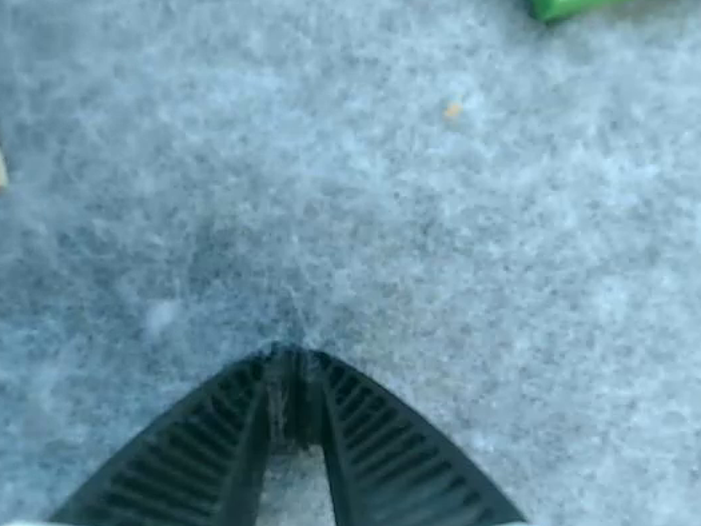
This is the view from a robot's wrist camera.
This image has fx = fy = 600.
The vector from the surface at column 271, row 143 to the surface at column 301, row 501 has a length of 2.8 inches.
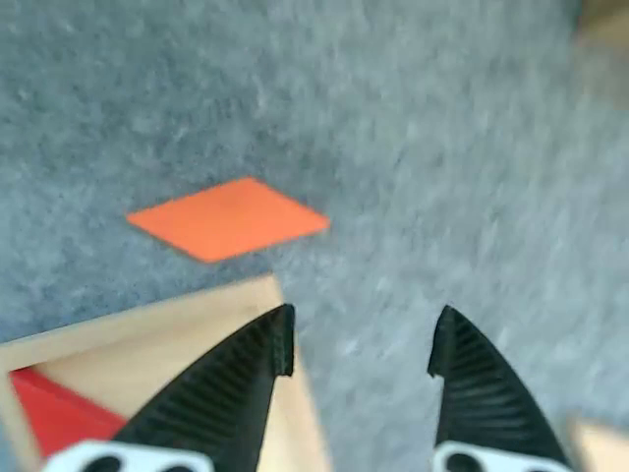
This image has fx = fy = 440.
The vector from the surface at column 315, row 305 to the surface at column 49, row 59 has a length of 5.4 inches.
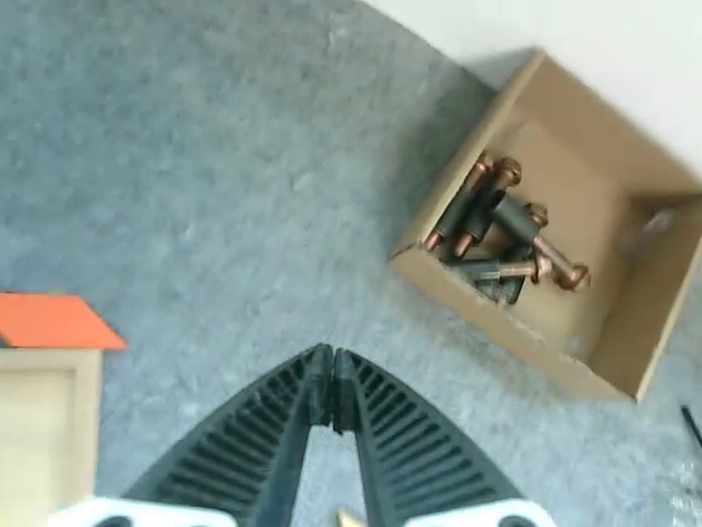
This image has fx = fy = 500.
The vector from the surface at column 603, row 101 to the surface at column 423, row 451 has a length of 11.2 inches.
